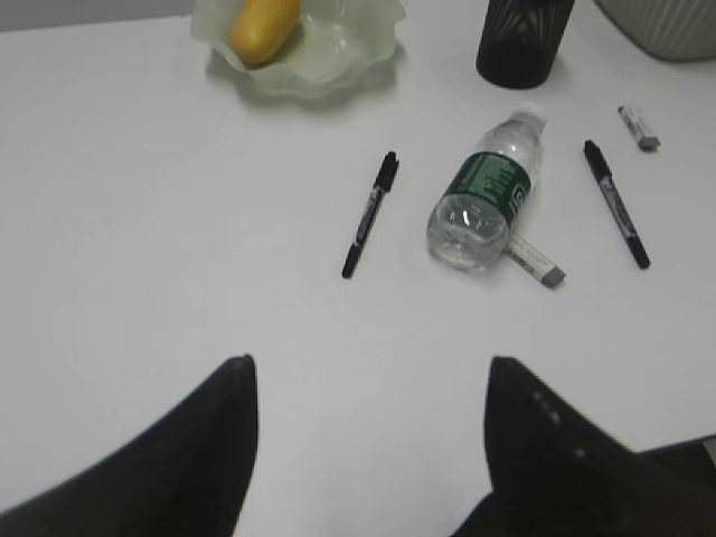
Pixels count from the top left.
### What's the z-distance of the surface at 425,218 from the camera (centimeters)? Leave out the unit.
46.4

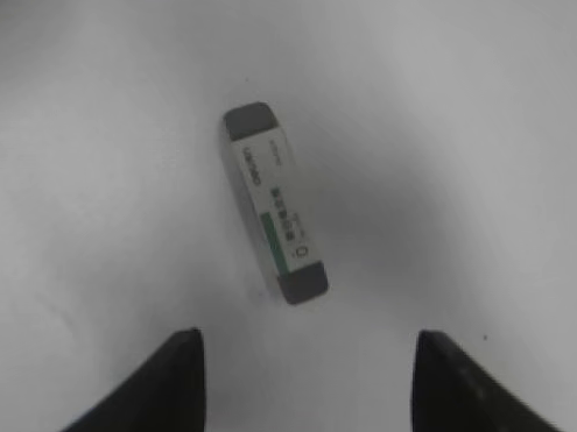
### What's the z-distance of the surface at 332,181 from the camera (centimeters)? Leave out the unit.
19.2

